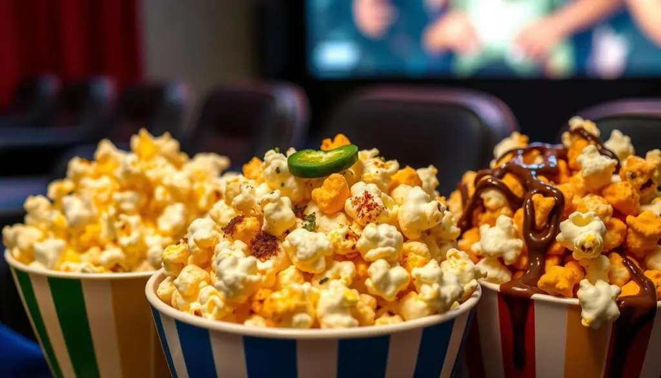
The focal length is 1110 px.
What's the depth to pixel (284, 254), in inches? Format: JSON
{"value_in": 63.9}

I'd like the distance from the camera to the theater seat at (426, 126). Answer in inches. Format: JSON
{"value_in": 120.2}

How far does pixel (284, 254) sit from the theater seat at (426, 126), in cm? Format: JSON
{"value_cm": 149.2}

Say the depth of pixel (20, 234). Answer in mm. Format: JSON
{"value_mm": 1961}

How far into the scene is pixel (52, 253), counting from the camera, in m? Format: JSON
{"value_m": 1.899}

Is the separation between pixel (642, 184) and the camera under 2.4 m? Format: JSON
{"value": true}

